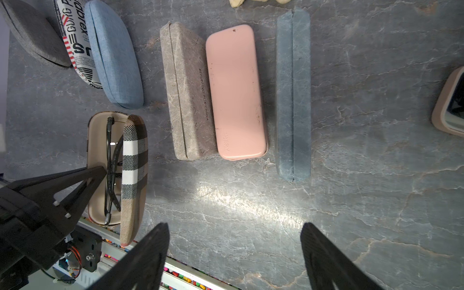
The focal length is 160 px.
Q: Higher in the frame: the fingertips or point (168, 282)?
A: The fingertips.
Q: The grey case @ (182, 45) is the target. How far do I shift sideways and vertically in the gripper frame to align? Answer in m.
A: Left by 0.063 m and up by 0.096 m.
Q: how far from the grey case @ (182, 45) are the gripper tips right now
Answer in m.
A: 0.199 m.
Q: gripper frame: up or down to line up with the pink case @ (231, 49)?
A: Up.
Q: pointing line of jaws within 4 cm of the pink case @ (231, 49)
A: Nope.
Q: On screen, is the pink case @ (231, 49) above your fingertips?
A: Yep.
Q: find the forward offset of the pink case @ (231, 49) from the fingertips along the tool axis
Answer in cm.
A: 17.9 cm.
